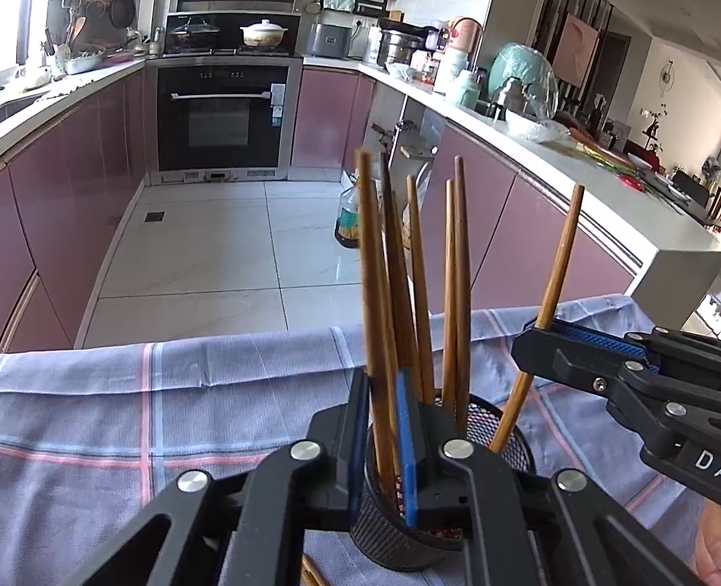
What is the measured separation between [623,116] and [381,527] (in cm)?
482.8

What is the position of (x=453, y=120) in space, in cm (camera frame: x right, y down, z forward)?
(29.3, -55.1, 106.2)

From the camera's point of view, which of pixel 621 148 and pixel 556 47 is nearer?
pixel 621 148

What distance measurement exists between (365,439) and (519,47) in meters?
1.652

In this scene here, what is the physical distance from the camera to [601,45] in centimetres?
255.5

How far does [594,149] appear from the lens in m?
1.051

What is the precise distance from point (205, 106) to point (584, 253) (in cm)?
197.0

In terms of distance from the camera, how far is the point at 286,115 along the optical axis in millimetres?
1917

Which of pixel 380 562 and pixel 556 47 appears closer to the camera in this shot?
pixel 380 562

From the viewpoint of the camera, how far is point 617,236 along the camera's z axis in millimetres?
554

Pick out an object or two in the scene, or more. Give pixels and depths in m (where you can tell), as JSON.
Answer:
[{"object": "checked cloth", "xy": [81, 437]}, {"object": "tiled floor", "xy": [236, 245], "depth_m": 1.634}, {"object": "black mesh cup", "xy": [391, 543]}, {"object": "oven", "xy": [224, 120], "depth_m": 1.833}, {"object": "leaning chopstick", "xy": [559, 257]}]

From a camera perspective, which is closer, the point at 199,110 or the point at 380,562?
the point at 380,562

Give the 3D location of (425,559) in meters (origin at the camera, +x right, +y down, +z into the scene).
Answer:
(0.035, 0.155, 0.170)

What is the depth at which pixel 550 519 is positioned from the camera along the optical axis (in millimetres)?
59

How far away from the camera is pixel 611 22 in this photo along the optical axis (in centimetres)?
239.0

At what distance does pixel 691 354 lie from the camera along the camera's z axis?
10.4cm

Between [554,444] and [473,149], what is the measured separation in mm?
907

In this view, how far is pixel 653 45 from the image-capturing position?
2.516 meters
